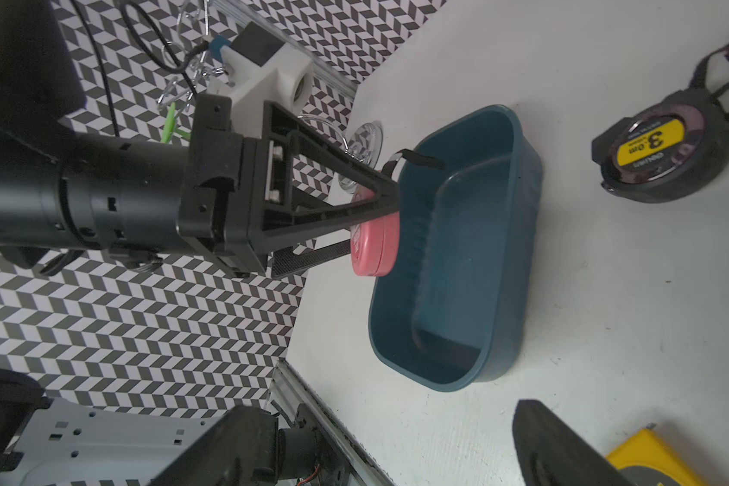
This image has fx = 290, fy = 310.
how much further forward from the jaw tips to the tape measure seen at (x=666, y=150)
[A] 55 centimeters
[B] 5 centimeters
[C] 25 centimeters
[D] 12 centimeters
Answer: [D] 12 centimeters
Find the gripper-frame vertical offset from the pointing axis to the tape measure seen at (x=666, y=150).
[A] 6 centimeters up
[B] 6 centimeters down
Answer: [A] 6 centimeters up
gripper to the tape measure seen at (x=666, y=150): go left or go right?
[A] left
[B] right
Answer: [B] right
